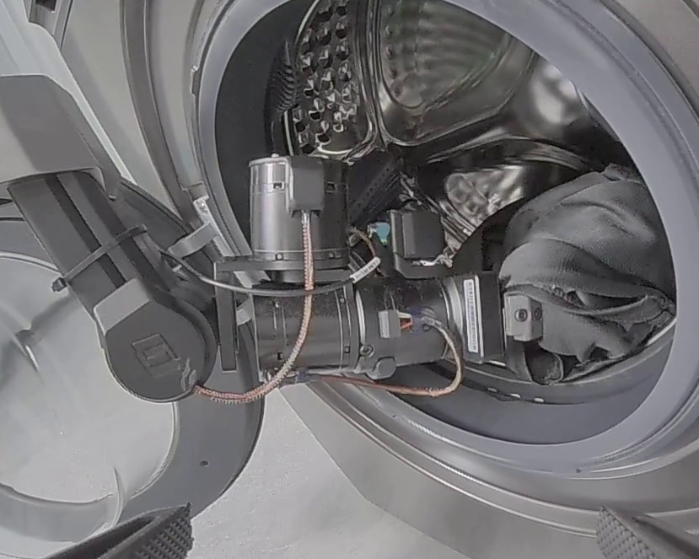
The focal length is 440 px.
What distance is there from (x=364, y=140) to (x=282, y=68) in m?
0.299

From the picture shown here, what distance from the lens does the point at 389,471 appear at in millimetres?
475

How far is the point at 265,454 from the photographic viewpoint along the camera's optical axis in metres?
0.878

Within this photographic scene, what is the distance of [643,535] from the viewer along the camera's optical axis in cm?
7.1

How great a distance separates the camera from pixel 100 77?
32.3 centimetres

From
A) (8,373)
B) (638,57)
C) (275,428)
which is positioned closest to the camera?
(638,57)

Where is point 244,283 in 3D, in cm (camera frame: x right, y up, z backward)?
(-5.6, -0.2, -23.2)

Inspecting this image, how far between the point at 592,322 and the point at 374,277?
130 millimetres

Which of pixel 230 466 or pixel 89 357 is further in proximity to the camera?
pixel 230 466

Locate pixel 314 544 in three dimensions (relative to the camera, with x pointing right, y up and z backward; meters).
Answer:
(-0.061, -0.426, -0.637)

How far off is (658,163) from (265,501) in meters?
0.836

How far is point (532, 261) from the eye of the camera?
23.4 cm

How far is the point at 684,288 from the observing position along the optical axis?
0.410ft

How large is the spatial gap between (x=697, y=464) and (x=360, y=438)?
34.2cm

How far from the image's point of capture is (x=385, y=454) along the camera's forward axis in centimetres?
43.7

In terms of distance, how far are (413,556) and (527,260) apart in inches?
20.00

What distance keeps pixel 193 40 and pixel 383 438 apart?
36.8 cm

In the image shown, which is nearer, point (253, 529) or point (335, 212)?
point (335, 212)

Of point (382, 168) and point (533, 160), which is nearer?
point (533, 160)

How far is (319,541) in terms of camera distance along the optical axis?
638 millimetres

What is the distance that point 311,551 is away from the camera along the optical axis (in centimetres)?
62.8

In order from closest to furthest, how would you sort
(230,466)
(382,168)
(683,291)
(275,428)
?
(683,291) → (230,466) → (382,168) → (275,428)

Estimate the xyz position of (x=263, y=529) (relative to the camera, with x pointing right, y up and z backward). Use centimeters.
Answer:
(-16.0, -44.4, -70.9)
